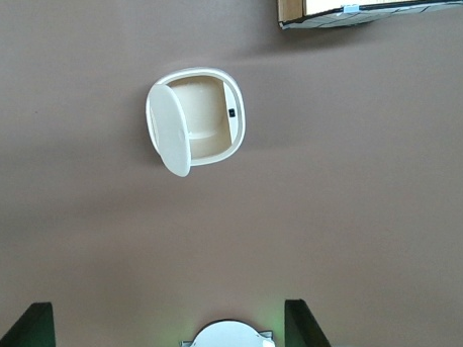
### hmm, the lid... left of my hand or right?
That's left.

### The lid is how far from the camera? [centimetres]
I'd say 52.5 centimeters.

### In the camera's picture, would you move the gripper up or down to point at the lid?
Up.

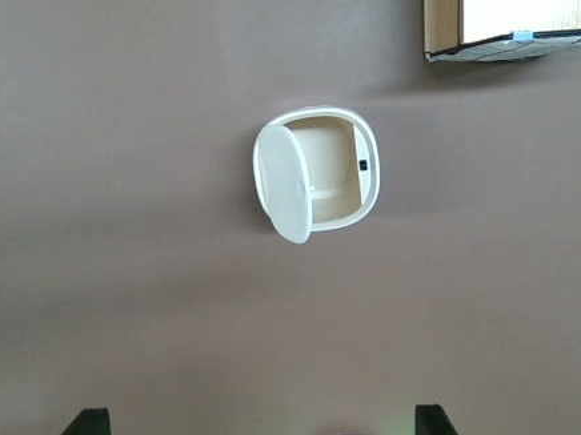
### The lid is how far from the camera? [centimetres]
I'd say 53.9 centimeters.

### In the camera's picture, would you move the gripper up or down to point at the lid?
Up.

